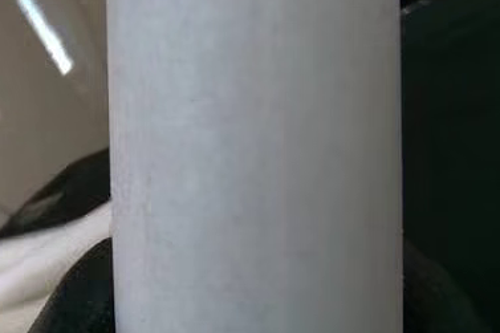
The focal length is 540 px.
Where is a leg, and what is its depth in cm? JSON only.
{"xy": [253, 142], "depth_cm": 5.6}
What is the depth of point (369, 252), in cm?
6.0
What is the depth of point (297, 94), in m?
0.06
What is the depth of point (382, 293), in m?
0.06
